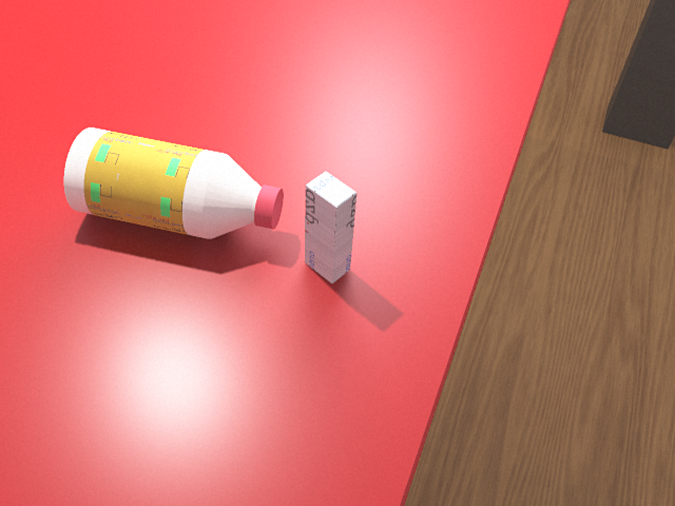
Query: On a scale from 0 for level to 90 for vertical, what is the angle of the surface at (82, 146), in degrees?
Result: 11 degrees
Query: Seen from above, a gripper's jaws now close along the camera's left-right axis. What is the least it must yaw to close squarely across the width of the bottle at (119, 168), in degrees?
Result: 79 degrees
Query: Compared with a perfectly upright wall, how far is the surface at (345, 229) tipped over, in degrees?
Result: 0 degrees
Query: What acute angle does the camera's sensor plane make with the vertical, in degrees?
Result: 50 degrees
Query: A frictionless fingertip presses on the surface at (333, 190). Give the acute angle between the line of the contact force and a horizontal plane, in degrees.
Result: 90 degrees
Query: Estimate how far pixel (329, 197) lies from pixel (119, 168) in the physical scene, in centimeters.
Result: 15 cm
